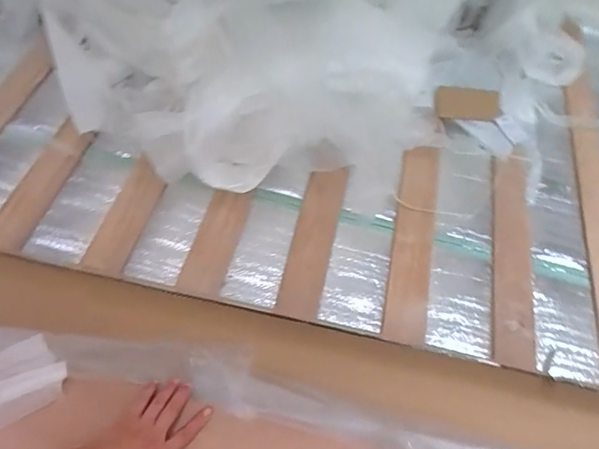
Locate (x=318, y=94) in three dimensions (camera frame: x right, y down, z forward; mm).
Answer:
(35, -243, 818)

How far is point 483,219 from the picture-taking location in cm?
94.0

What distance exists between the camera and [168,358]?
2.187ft

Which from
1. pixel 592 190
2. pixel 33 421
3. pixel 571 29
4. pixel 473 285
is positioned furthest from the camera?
pixel 571 29

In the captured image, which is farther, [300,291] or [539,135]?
[539,135]

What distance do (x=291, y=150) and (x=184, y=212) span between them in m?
0.246

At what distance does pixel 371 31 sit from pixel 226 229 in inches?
20.63

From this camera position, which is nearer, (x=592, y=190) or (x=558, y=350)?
(x=558, y=350)

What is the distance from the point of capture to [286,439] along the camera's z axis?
63.5cm

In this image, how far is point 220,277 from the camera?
848 mm

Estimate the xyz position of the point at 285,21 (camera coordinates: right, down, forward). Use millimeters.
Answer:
(-28, -395, 853)

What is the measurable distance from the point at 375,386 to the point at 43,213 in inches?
28.47

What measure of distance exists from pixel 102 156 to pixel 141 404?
573 mm

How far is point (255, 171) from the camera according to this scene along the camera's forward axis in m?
0.863

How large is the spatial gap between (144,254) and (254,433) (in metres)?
0.401

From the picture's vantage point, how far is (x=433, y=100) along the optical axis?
3.279ft

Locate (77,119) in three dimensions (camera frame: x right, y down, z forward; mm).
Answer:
(-484, -230, 958)

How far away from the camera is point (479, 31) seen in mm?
1020

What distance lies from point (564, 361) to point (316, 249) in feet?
1.636

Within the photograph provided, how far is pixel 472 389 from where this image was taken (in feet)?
2.264

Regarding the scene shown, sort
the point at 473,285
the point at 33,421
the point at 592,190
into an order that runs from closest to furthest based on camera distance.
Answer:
the point at 33,421 → the point at 473,285 → the point at 592,190

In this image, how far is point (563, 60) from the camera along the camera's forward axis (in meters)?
1.145
